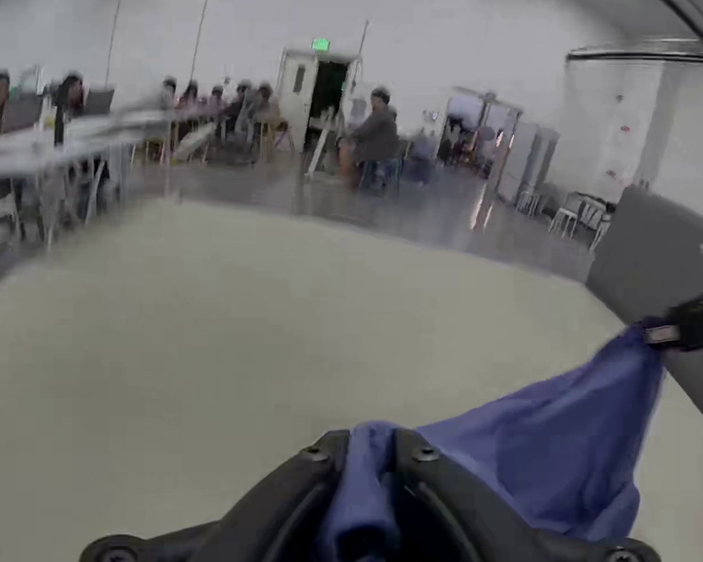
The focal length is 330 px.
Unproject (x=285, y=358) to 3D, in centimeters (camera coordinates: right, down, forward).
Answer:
(-11.7, 13.6, 56.0)

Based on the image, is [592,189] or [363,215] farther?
[592,189]

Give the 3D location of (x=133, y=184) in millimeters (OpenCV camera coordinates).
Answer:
(-2358, -1048, 2962)

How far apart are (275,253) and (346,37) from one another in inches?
258.82

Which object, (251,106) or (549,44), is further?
(549,44)

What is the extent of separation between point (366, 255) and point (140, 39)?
8240 millimetres

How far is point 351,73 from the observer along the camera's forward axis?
5.781 m

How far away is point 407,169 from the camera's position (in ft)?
19.381

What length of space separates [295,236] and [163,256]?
43.1 centimetres

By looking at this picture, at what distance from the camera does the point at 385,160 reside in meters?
3.884

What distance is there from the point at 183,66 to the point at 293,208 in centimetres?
555.8

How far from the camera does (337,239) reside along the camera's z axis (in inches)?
43.67

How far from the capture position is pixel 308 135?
6514 millimetres

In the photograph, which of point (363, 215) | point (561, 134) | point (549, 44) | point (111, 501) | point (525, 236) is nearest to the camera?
point (111, 501)

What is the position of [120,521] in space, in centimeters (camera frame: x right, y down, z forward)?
(-27.1, 27.2, 24.6)

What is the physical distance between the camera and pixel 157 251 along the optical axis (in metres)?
0.800

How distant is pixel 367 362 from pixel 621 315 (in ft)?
3.638

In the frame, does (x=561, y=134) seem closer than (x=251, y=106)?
No

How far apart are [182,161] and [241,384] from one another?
15.363 ft

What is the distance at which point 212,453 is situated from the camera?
369 millimetres

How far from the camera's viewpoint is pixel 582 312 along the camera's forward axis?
0.980 metres

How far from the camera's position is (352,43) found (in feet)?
17.951

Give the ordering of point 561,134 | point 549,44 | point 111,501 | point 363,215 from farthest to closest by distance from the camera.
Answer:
1. point 561,134
2. point 549,44
3. point 363,215
4. point 111,501
